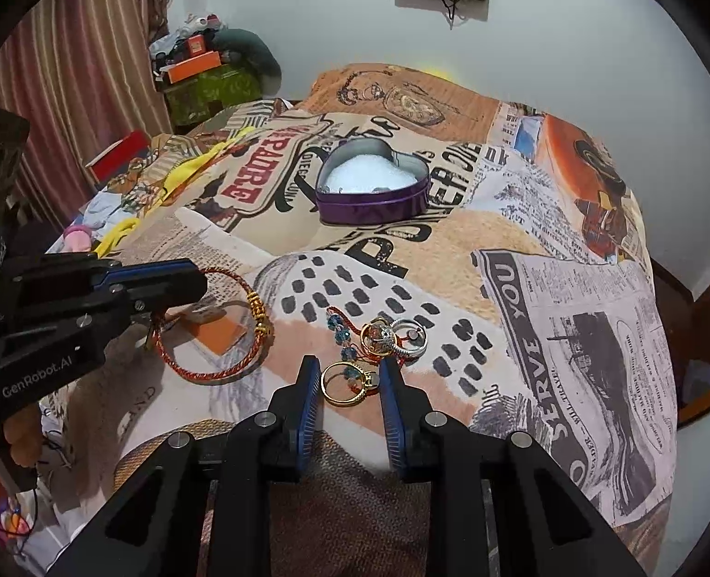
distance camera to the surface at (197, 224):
0.236 m
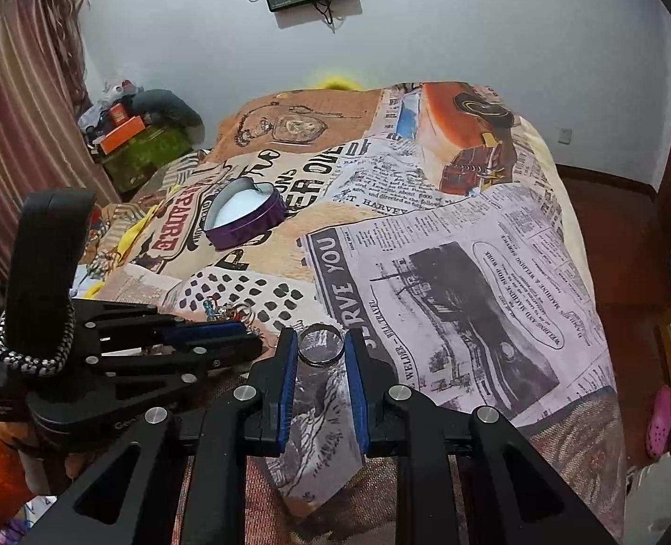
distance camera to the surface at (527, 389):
0.149 m
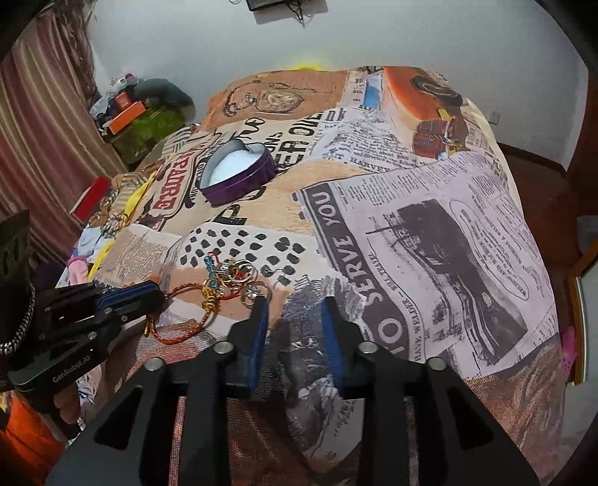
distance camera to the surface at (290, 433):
0.089 m
